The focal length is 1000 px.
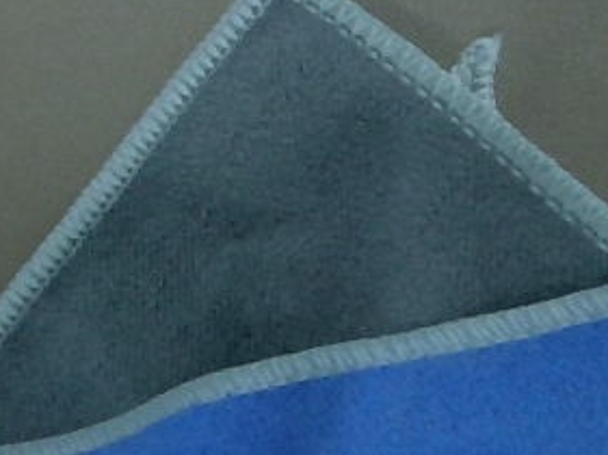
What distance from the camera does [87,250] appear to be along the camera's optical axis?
220 mm

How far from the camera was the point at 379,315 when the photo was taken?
0.208 m

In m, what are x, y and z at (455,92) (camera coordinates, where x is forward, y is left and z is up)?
(0.200, -0.030, 0.027)

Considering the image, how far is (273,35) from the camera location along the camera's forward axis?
0.207m

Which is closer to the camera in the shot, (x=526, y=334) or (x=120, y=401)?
(x=526, y=334)

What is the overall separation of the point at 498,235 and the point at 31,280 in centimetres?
10.1

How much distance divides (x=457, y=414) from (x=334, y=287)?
0.123ft

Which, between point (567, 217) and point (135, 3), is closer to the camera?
point (567, 217)

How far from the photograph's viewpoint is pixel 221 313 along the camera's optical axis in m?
0.219

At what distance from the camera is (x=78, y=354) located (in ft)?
0.725

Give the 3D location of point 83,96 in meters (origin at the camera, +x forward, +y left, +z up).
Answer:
(0.223, 0.048, 0.029)

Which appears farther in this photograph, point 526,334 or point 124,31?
point 124,31

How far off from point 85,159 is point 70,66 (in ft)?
0.067

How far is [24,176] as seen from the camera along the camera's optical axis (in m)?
0.225

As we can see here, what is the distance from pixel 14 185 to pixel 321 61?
0.075 m

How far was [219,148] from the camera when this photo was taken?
211 mm

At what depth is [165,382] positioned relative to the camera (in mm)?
218

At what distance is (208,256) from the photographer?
21.9 cm

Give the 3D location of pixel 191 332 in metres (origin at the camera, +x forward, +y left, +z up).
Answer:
(0.219, 0.024, -0.023)

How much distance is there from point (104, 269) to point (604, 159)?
11.1cm

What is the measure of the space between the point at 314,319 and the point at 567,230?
56 mm
